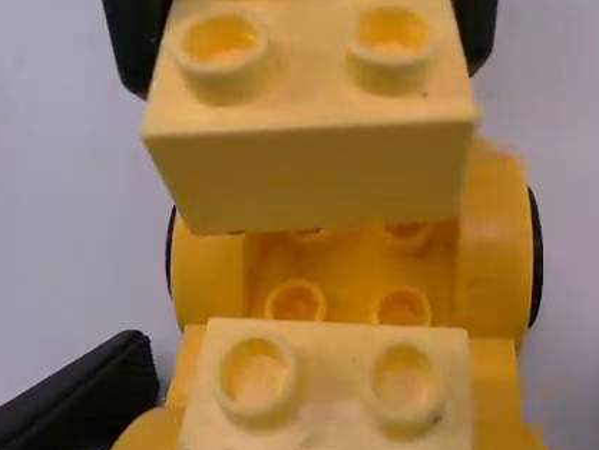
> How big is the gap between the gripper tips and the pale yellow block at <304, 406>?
3.7 centimetres
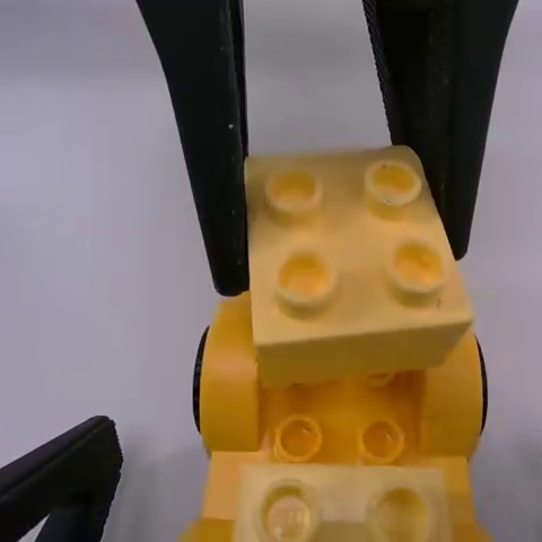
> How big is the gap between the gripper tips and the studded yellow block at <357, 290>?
4.3 centimetres
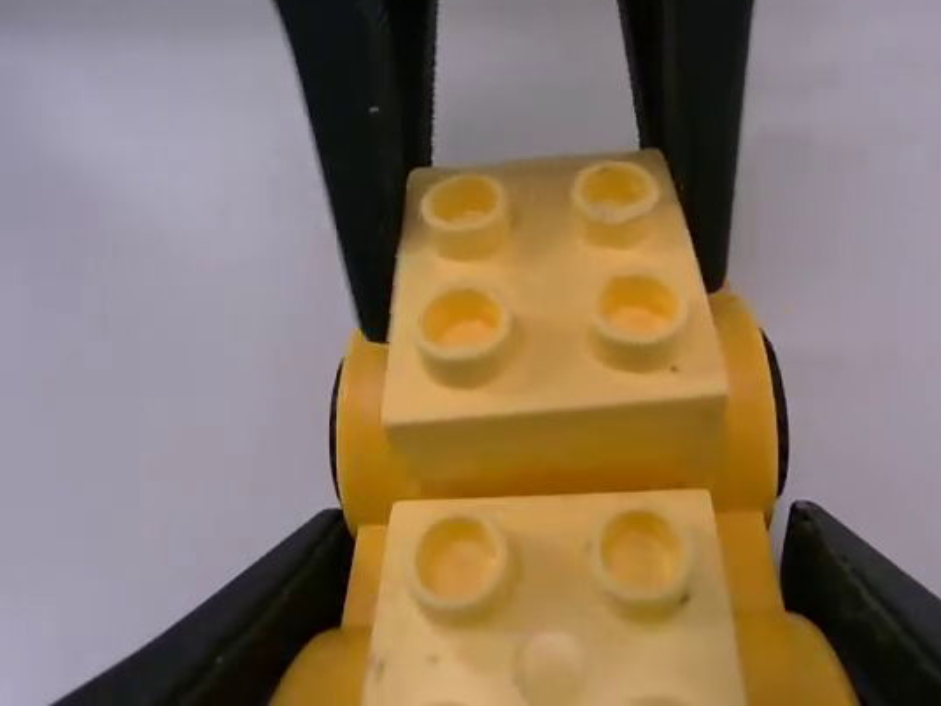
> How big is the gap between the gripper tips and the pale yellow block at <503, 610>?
3.6 centimetres
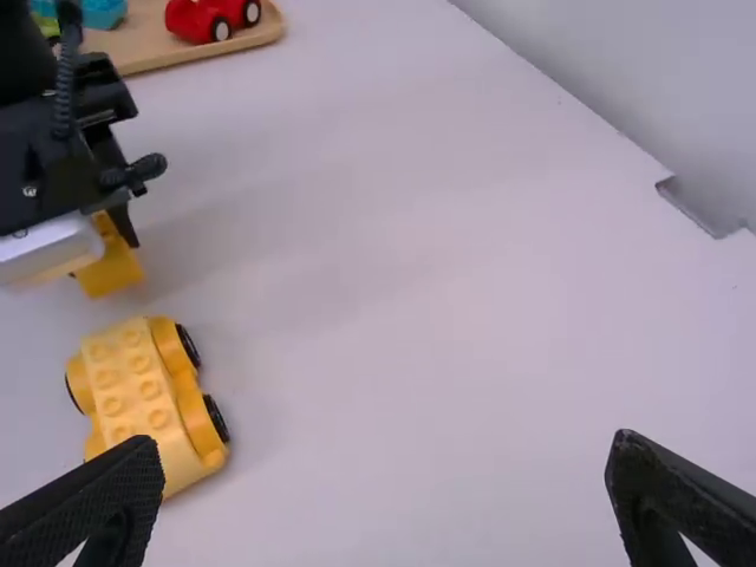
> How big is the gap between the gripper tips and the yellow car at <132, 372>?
17.4 centimetres
